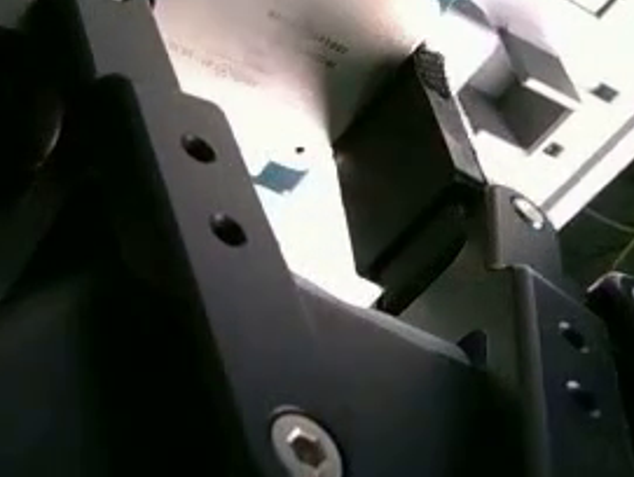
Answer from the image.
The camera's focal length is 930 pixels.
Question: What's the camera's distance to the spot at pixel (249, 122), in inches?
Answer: 6.2 in

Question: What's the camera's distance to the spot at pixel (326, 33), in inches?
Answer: 5.8 in

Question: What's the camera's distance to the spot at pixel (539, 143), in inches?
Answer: 17.2 in

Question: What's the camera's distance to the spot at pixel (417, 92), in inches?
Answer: 5.9 in

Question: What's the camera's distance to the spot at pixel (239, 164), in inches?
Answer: 3.6 in

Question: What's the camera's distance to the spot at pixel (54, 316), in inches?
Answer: 3.0 in

